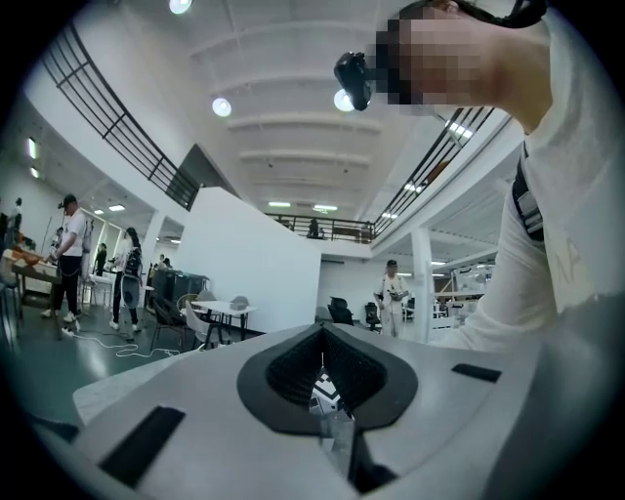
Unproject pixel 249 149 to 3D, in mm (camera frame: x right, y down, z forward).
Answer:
(-2435, -3742, 4590)

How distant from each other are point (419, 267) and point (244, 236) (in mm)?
3867

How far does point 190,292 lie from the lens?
241.6cm

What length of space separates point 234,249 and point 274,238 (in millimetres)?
1027

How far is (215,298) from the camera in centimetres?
297.5

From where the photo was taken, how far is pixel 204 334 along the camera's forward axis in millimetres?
1253

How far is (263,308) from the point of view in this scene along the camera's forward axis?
305.0cm

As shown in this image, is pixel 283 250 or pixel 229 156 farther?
pixel 229 156

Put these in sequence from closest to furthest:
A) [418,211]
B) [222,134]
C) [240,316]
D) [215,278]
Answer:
[240,316] → [418,211] → [215,278] → [222,134]

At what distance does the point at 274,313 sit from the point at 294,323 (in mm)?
479

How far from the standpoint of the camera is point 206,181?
14.190 ft

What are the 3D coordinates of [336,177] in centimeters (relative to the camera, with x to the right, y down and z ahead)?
(83.3, -288.5, 541.5)

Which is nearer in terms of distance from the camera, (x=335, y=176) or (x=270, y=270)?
(x=270, y=270)

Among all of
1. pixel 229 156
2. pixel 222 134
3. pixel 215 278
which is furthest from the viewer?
pixel 229 156

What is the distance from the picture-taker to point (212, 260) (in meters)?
3.221

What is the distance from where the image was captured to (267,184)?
6191 mm

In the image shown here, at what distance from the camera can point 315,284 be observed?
3286mm

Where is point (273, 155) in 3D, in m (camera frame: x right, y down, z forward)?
(-1.529, -3.523, 4.821)

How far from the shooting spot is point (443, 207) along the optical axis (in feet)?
5.970

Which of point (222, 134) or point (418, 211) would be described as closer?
point (418, 211)

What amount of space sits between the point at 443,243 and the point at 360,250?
272.7 cm

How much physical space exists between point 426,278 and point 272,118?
221.27 inches

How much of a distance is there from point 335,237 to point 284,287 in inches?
123.12
